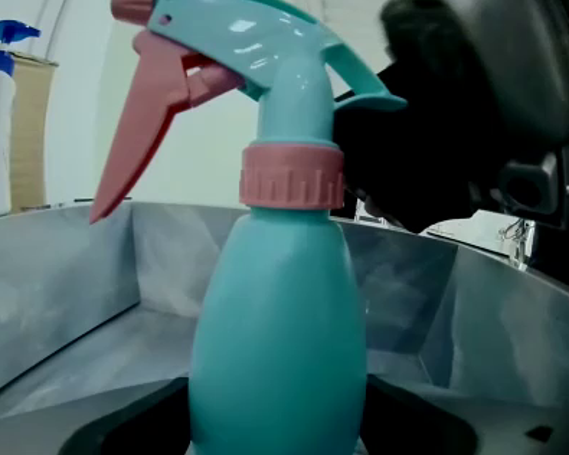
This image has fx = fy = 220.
Operator: Find a teal spray bottle. Give the pixel, then the depth in cm. If it isn't there, say unknown.
Robot: <278, 367>, 5 cm
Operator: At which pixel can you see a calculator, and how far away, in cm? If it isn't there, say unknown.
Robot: unknown
Operator: Locate the pink collar and estimate the distance from the camera (cm). If it isn't there, say unknown.
Robot: <293, 176>, 6 cm
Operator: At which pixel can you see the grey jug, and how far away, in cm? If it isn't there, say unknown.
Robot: unknown
